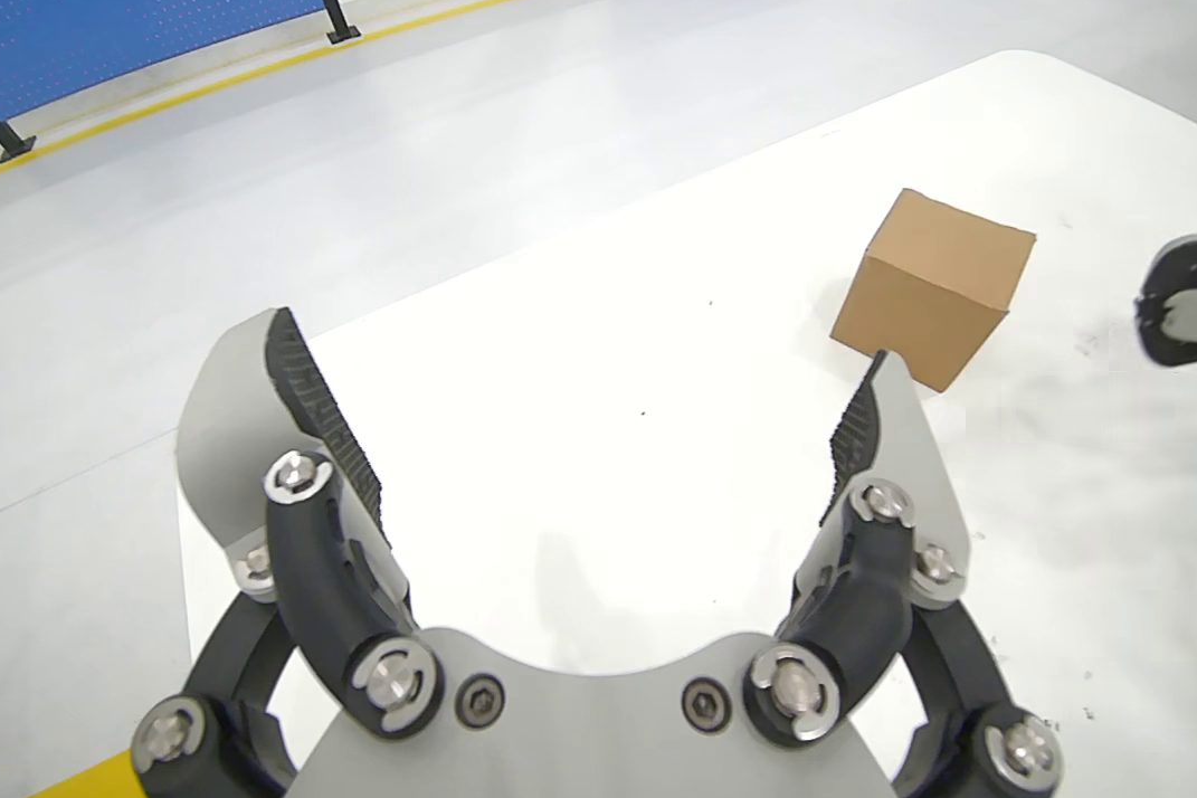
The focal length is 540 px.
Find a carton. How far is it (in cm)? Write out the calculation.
Pixel: (932, 303)
Edges: (861, 260), (1002, 320)
Size in pixels = sqrt((1002 - 861)**2 + (320 - 260)**2) = 153 px
Physical size ~ 8.3 cm
Distance = focal length * physical size / size in pixels = 540 * 8.3 / 153 = 29.3 cm
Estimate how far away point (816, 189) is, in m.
0.489
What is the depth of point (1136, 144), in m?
0.501
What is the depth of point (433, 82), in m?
2.034
